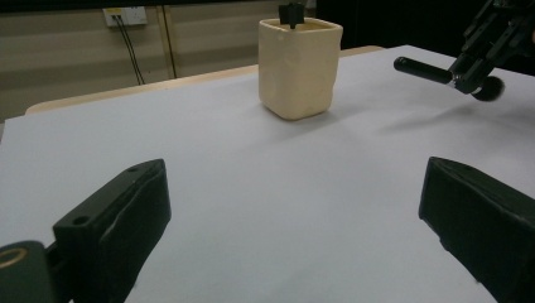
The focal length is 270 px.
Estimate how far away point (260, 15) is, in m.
1.599
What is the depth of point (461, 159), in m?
0.290
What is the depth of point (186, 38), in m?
1.431
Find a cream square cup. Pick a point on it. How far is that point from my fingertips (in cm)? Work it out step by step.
Where the fingertips would meet: pixel (291, 169), depth ≈ 11.4 cm
Cream square cup: pixel (299, 51), depth ≈ 29.4 cm
Ahead = object depth − fingertip depth = 29.4 − 11.4 = 18.0 cm
Right of the fingertips ≈ 2.4 cm
Down from the fingertips ≈ -11.6 cm
Total distance = √(ahead² + right² + down²) = √(18.0² + 2.4² + (-11.6)²) = 21.5 cm
